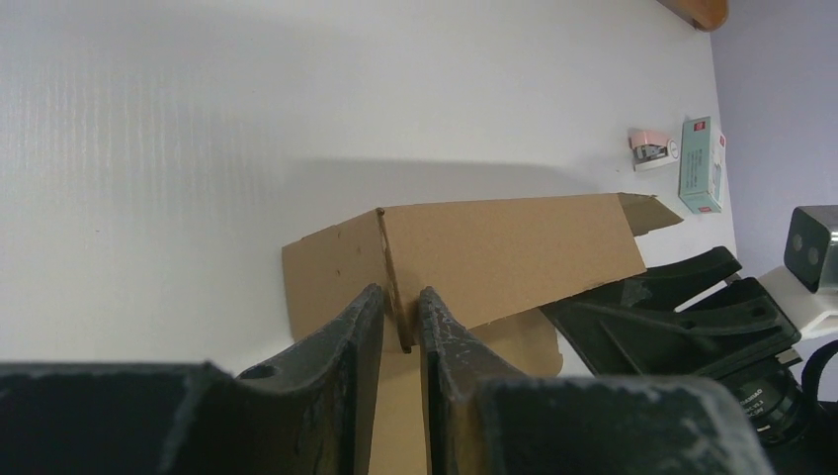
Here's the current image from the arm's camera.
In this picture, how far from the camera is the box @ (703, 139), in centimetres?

Around 53.3 cm

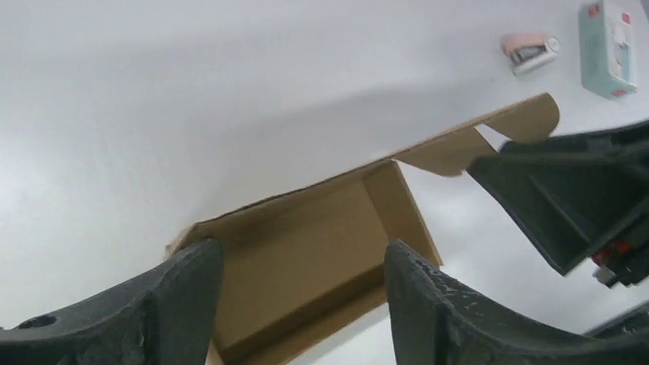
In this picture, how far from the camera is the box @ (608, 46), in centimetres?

Around 50.3 cm

